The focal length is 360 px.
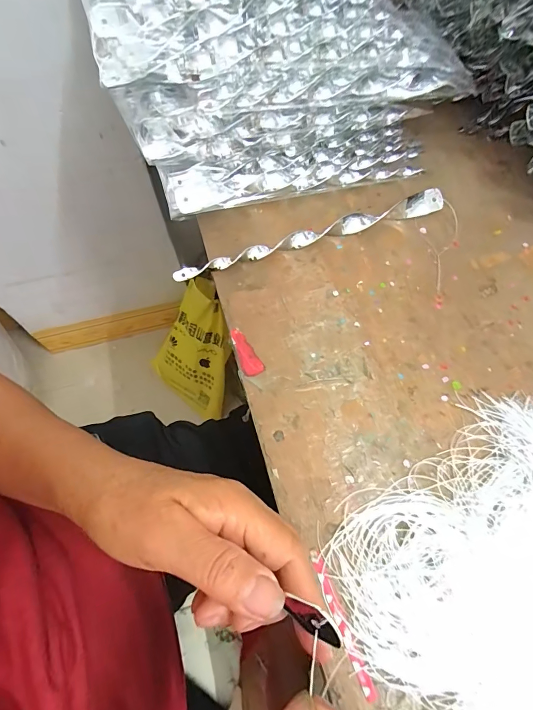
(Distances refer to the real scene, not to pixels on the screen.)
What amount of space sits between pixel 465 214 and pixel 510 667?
1.284ft

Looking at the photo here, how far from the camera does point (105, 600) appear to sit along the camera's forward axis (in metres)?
0.258

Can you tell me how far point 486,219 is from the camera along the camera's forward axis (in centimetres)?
39.4

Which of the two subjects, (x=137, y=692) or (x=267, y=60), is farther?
(x=267, y=60)

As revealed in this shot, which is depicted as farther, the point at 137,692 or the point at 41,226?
the point at 41,226

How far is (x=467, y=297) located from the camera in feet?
1.147

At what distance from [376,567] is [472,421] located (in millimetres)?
137

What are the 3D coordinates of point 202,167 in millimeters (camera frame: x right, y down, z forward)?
(-63, -186, 361)

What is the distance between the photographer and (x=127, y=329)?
1129mm

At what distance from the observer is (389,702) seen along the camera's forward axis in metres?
0.218

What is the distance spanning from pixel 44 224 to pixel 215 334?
42.1cm

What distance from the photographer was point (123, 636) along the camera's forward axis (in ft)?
0.838

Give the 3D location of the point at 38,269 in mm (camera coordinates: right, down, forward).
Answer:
(-525, -198, 840)

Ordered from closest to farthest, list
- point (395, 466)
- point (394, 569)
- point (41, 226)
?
1. point (394, 569)
2. point (395, 466)
3. point (41, 226)

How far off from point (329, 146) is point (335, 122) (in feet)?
0.128

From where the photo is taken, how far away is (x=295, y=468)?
279mm

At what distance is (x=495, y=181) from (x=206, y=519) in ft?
1.554

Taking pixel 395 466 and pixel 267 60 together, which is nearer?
pixel 395 466

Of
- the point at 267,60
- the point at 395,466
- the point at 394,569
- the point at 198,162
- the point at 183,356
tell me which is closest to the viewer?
the point at 394,569

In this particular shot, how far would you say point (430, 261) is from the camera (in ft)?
1.203

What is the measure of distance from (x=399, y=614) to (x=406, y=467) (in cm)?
9.5

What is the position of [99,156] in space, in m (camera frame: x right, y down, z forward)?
(-0.293, -0.350, 0.642)

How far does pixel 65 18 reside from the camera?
435mm
